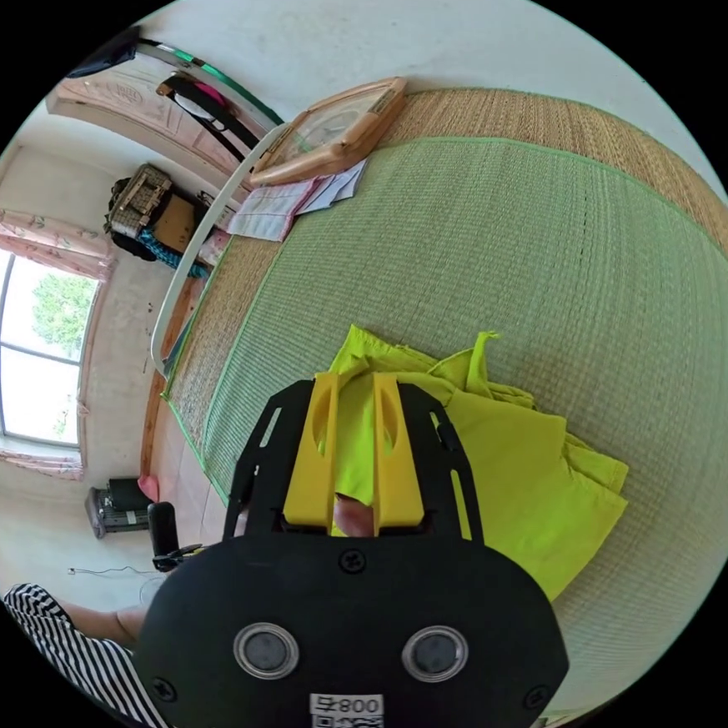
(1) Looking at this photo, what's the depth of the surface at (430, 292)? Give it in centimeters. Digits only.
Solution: 27.7
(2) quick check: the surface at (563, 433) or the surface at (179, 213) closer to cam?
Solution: surface at (563, 433)
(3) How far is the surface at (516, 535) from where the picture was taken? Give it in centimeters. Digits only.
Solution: 16.0
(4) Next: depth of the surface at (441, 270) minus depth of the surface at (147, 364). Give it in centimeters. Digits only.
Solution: -189.5
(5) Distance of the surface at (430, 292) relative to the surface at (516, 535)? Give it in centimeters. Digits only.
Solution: 28.6
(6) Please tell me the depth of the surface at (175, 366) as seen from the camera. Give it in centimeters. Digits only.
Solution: 60.4
